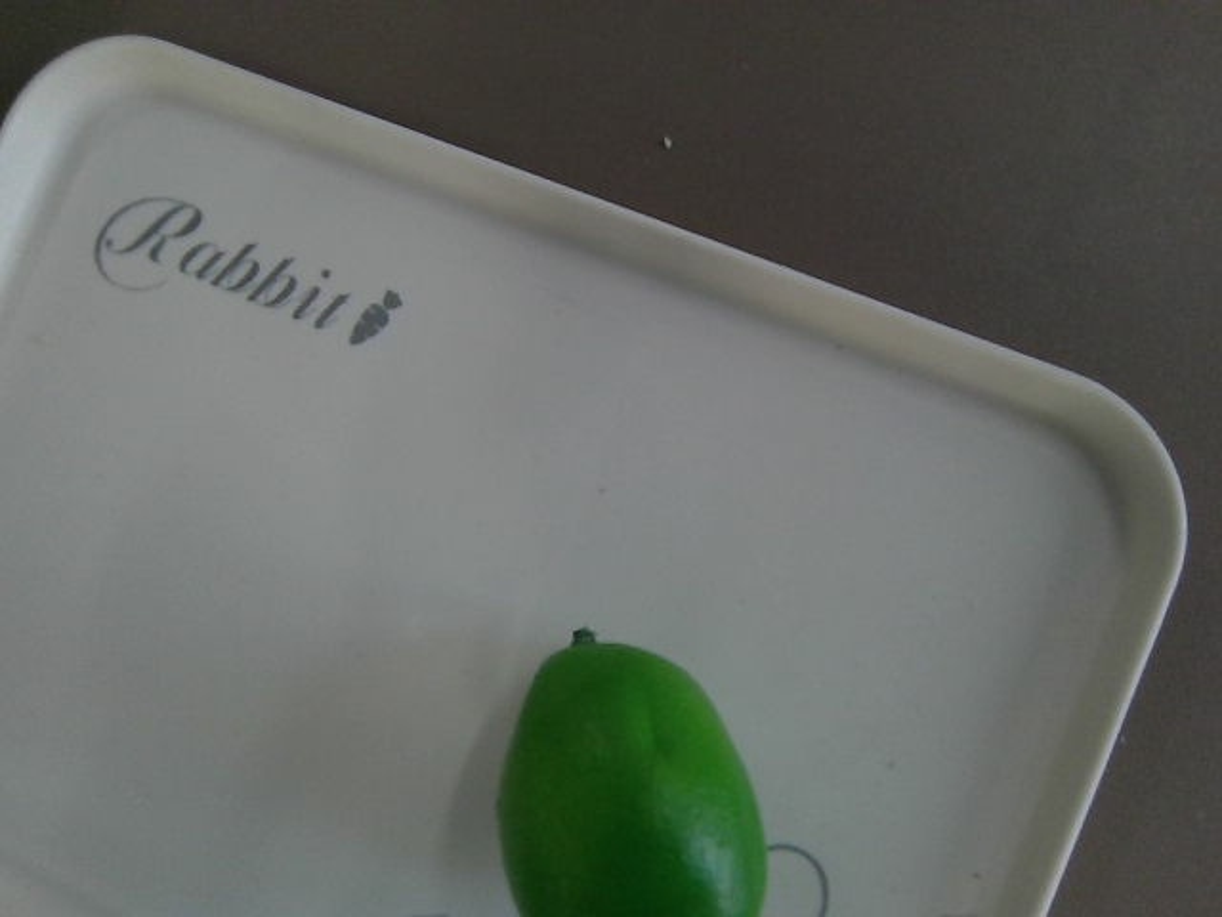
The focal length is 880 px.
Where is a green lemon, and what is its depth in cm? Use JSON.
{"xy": [625, 807], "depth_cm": 16.0}
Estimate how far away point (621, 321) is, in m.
0.221
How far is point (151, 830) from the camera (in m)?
0.224
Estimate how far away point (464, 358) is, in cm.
22.5
